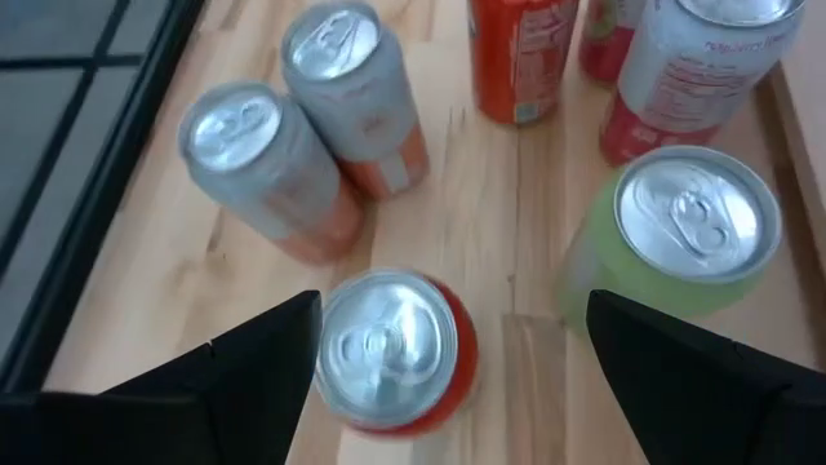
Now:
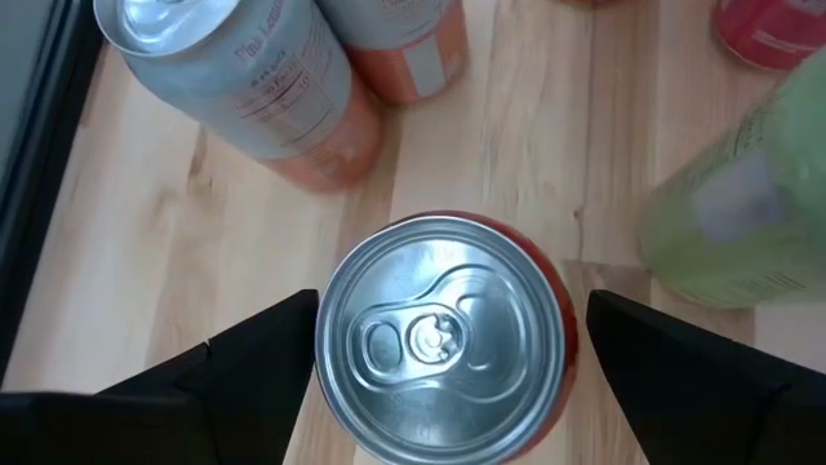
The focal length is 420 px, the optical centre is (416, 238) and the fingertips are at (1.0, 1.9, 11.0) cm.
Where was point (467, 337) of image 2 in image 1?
[401, 345]
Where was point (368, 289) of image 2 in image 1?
[343, 316]
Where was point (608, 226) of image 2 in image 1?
[533, 288]
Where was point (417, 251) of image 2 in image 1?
[374, 293]
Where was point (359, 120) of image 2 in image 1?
[346, 211]
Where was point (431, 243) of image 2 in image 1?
[383, 289]
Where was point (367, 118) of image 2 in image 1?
[352, 209]
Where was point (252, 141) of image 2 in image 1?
[269, 226]
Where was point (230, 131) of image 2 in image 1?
[254, 219]
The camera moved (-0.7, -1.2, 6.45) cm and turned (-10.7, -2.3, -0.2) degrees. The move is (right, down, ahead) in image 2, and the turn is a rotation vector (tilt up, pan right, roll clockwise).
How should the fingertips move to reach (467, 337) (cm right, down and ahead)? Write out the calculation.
In image 1: (401, 345)
Lens distortion: small
With the camera's turn undone = (401, 345) rotated by (10.7, 2.3, 0.2) degrees = (418, 264)
Shift in y = 264 − 337 = -73 px
Pixels from centre = 264 − 238 = 26 px
Depth = (focal length × move down − pixels from centre × move ahead) ÷ shift = (420 × (-1.2) − 26 × 6.45) ÷ (-73) = (-504 − 167.7) ÷ (-73) = -671.7 ÷ (-73) = 9.2 cm
Right of the camera = (x − centre x) × depth ÷ focal length = (467 − 416) × 9.2 ÷ 420 = 1.1 cm
Down from the camera = (y − centre y) × depth ÷ focal length = (337 − 238) × 9.2 ÷ 420 = 2.2 cm
From the fingertips = (right, down, depth) − fingertips = (1.1, 2.2, 9.2) − (1.0, 1.9, 11.0) = (0.1, 0.3, -1.8) cm
Between the fingers? yes
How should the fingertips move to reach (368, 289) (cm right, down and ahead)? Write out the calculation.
In image 1: (343, 316)
Lens distortion: small
With the camera's turn undone = (343, 316) rotated by (10.7, 2.3, 0.2) degrees = (361, 236)
Shift in y = 236 − 289 = -53 px
Pixels from centre = 236 − 238 = -2 px
Depth = (focal length × move down − pixels from centre × move ahead) ÷ shift = (420 × (-1.2) − (-2) × 6.45) ÷ (-53) = (-504 − (-12.9)) ÷ (-53) = -491.1 ÷ (-53) = 9.3 cm
Right of the camera = (x − centre x) × depth ÷ focal length = (368 − 416) × 9.3 ÷ 420 = -1.1 cm
Down from the camera = (y − centre y) × depth ÷ focal length = (289 − 238) × 9.3 ÷ 420 = 1.1 cm
From the fingertips = (right, down, depth) − fingertips = (-1.1, 1.1, 9.3) − (1.0, 1.9, 11.0) = (-2.1, -0.8, -1.7) cm
Between the fingers? maybe
